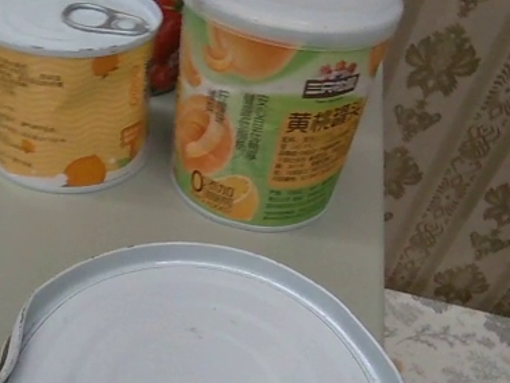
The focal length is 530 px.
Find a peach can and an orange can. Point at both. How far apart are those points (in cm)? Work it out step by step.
Peach can: at (281, 97), depth ≈ 17.3 cm
Orange can: at (62, 84), depth ≈ 18.5 cm
Offset in the image plane ≈ 7.5 cm
Depth offset = 18.5 - 17.3 = 1.2 cm
Distance = √(offset in the image plane² + depth offset²) = √(7.5² + 1.2²) = 7.6 cm
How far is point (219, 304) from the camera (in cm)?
10.5
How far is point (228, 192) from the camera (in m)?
0.20
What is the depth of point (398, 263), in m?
0.68
